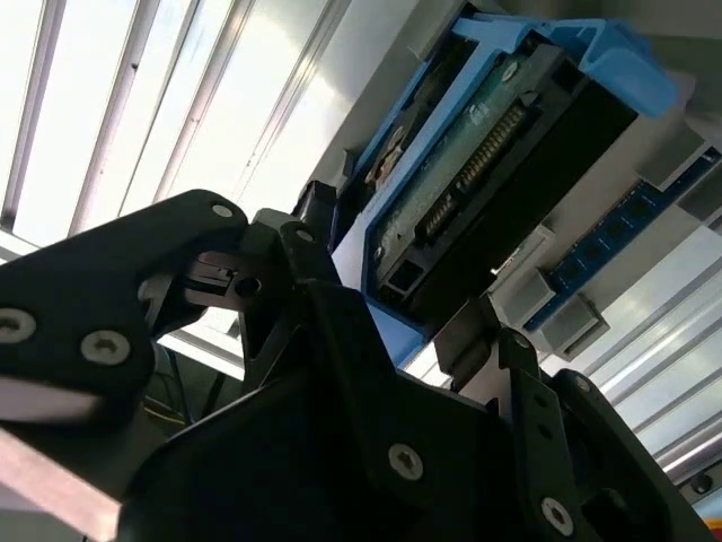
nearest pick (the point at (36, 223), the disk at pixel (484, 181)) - The disk at pixel (484, 181)
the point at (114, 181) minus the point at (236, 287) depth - 16.6 centimeters
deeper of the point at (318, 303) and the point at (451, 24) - The point at (451, 24)
